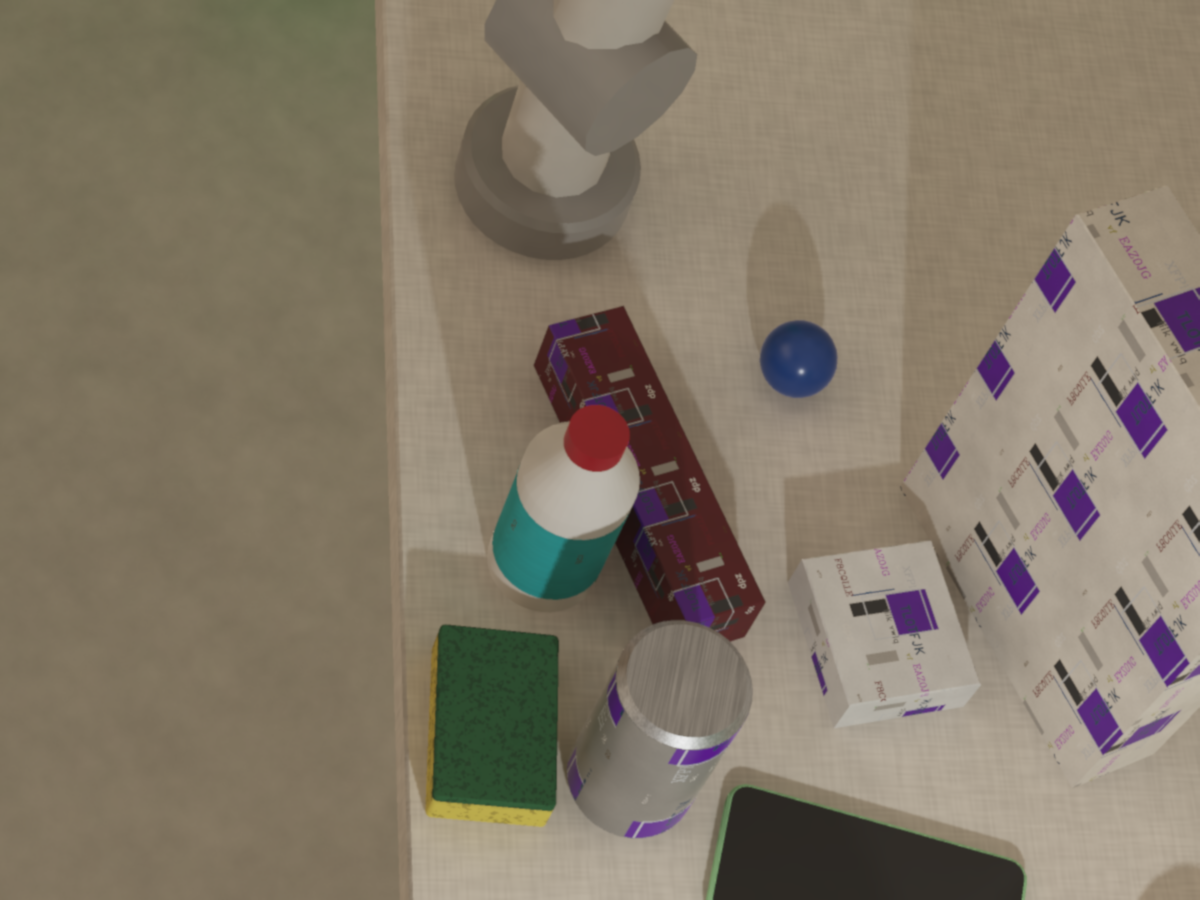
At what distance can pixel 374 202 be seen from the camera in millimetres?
2470

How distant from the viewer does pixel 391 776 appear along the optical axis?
7.243ft

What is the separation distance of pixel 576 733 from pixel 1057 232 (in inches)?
17.73

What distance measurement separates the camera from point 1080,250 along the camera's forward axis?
1.301 m

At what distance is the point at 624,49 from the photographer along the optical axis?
1.417 m

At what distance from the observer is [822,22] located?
1.675 m

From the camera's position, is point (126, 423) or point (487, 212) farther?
point (126, 423)

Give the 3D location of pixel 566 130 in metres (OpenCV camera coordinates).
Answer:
(-0.018, -0.169, 1.475)

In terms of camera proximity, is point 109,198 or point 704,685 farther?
point 109,198

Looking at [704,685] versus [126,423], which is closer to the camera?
[704,685]

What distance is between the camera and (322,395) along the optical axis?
93.04 inches

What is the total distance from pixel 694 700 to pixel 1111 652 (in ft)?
0.745

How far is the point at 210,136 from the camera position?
97.13 inches

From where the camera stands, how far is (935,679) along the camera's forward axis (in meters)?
1.438

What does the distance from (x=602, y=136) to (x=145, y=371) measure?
97.3 cm

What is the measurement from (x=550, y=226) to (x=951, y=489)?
10.26 inches

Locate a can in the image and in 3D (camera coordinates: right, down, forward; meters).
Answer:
(659, 728), at (0.027, 0.129, 1.287)

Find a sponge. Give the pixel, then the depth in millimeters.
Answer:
(493, 726), 1373 millimeters

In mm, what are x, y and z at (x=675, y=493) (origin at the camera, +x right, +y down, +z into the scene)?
(39, 23, 1442)
